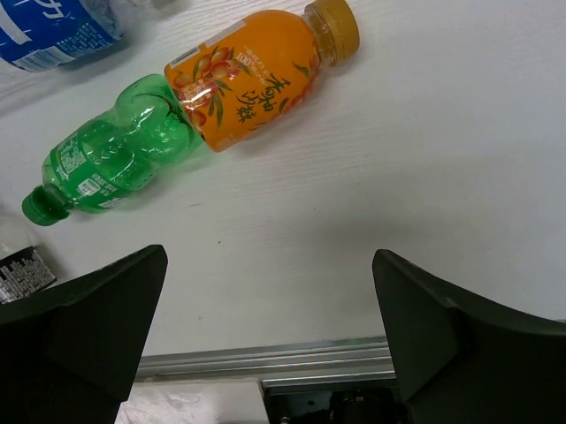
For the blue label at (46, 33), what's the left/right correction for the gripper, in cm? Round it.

Left by 14 cm.

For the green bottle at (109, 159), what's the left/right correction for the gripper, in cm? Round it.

Left by 11 cm.

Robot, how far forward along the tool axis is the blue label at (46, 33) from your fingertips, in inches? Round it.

6 in.

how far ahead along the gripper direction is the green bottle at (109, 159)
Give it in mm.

97 mm.

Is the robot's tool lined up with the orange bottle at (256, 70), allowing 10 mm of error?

No.

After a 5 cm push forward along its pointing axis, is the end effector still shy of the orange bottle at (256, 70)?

Yes.

